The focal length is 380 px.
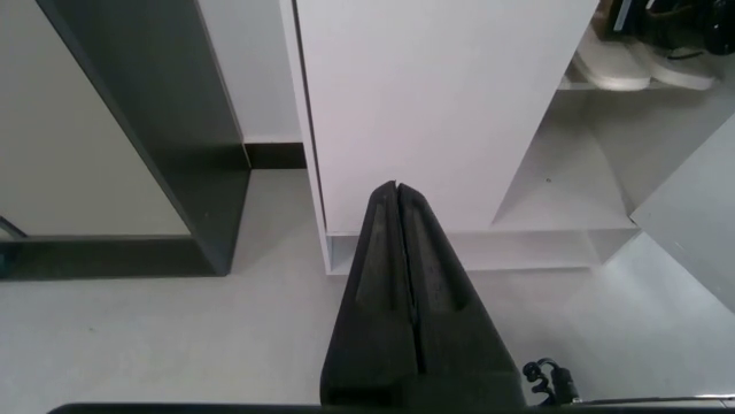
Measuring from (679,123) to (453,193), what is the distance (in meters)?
0.302

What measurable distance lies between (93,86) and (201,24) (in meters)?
0.274

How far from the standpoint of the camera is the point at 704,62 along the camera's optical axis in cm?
43.7

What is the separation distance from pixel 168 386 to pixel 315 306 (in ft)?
0.809

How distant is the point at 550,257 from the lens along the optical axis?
2.170 feet

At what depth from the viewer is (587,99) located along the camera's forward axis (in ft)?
2.170

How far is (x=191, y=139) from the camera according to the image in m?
0.535

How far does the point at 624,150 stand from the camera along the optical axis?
577mm

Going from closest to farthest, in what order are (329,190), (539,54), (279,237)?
(539,54)
(329,190)
(279,237)

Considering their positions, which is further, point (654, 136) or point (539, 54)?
point (654, 136)

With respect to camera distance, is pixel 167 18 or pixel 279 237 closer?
pixel 167 18

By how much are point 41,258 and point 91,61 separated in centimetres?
49.5

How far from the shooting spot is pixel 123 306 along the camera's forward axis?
62.7cm

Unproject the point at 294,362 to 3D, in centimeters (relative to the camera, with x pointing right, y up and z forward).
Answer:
(-11.1, -23.3, 57.8)

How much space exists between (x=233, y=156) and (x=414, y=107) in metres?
0.437

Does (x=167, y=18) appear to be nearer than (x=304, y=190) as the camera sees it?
Yes

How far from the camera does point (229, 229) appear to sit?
671 mm

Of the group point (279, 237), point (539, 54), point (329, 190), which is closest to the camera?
point (539, 54)

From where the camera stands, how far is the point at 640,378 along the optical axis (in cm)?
56.9

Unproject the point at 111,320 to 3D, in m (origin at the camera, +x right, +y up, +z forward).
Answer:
(-0.420, -0.178, 0.613)

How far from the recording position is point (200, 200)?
0.559 metres

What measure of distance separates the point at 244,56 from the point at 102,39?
296mm

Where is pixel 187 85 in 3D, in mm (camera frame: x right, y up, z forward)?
(-252, 179, 526)
